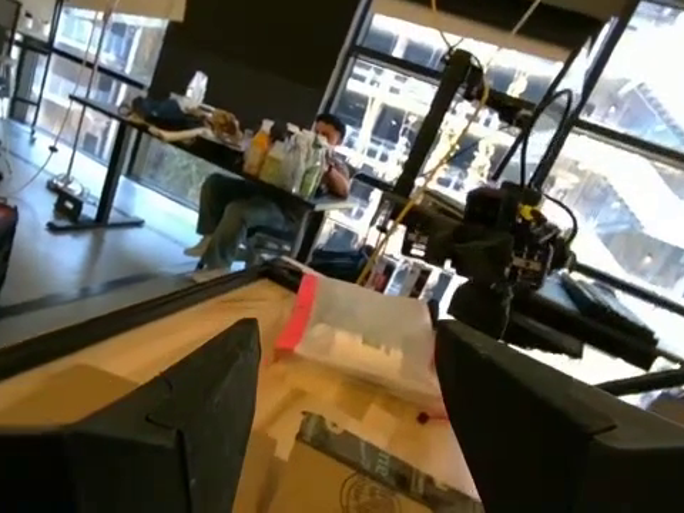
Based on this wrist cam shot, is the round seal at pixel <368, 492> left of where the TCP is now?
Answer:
no
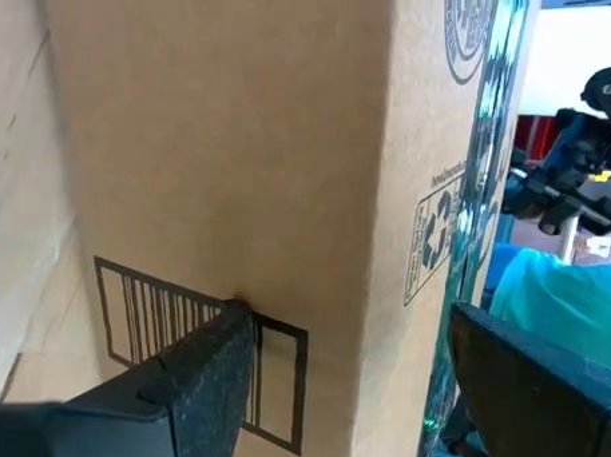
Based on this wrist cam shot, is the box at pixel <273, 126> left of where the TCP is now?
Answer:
yes
